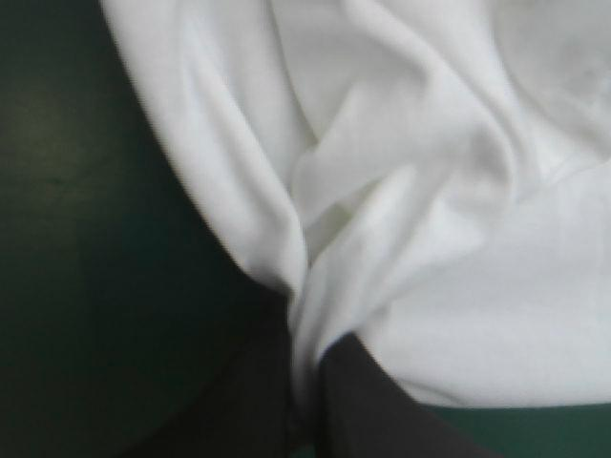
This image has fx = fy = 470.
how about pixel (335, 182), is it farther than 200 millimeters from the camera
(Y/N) N.
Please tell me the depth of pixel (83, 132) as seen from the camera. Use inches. ~4.3 inches.
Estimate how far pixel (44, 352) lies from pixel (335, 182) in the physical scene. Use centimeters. ~8.7 centimeters.
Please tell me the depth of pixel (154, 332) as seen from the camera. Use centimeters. ~12.4 centimeters.
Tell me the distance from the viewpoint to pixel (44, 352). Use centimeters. ~12.4 centimeters.
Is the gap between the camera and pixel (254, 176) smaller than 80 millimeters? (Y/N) N.
